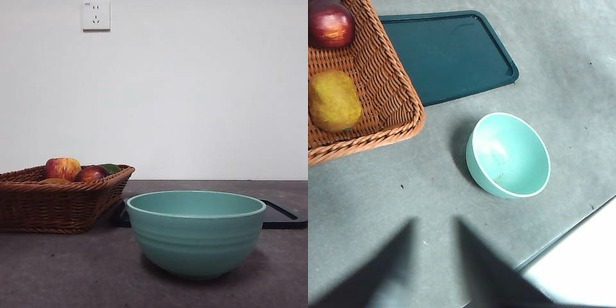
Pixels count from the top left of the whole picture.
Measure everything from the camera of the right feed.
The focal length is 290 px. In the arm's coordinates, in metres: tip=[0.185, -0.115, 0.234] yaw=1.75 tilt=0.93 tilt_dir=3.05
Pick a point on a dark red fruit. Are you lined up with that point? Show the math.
Dark red fruit: at (328, 23)
Spot straight below the gripper: (364, 284)
Gap right in the picture: about -0.085 m
Gap up in the picture: about 0.265 m
Picture right, in the arm's axes = (cos(yaw), sin(yaw)) = (cos(1.75), sin(1.75)) = (-0.178, 0.984)
Picture up, in the arm's axes = (-sin(yaw), cos(yaw)) = (-0.984, -0.178)
Move = gap right * picture right + gap up * picture up = -0.085 * (-0.178, 0.984) + 0.265 * (-0.984, -0.178) = (-0.246, -0.131) m
New position = tip + move = (0.185, -0.115) + (-0.246, -0.131) = (-0.061, -0.246) m
Length of the move = sqrt((-0.246)^2 + (-0.131)^2) = 0.279 m
Lined up (within 0.02 m)? 0.279 >= 0.02, so no
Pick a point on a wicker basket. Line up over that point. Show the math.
Wicker basket: at (393, 121)
Spot straight below the gripper: (364, 284)
Gap right in the picture: about 0.007 m
Gap up in the picture: about 0.179 m
Picture right, in the arm's axes = (cos(yaw), sin(yaw)) = (cos(1.75), sin(1.75)) = (-0.178, 0.984)
Picture up, in the arm's axes = (-sin(yaw), cos(yaw)) = (-0.984, -0.178)
Move = gap right * picture right + gap up * picture up = 0.007 * (-0.178, 0.984) + 0.179 * (-0.984, -0.178) = (-0.177, -0.025) m
New position = tip + move = (0.185, -0.115) + (-0.177, -0.025) = (0.008, -0.140) m
Length of the move = sqrt((-0.177)^2 + (-0.025)^2) = 0.179 m
Lined up before the move (within 0.02 m)? 0.179 >= 0.02, so no
